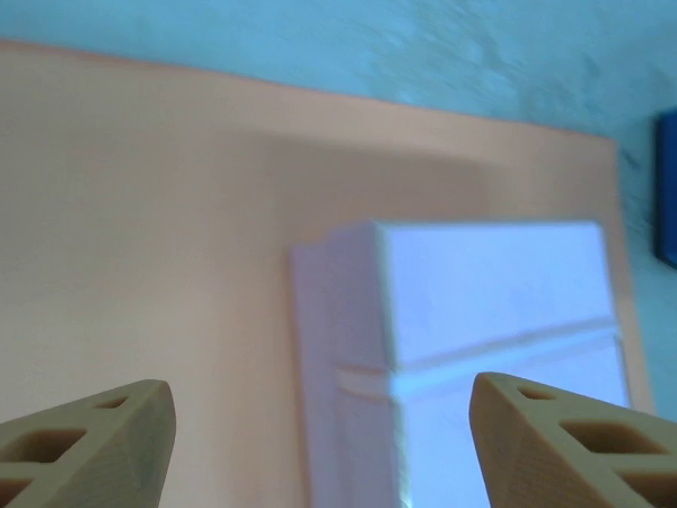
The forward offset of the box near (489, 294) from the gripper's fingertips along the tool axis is 7.8 cm.
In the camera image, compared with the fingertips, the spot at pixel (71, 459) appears lower.
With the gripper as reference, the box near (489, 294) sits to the right.
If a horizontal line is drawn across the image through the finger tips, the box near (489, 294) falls above it.
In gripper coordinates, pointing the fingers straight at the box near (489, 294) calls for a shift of 6.8 cm right and 2.7 cm down.
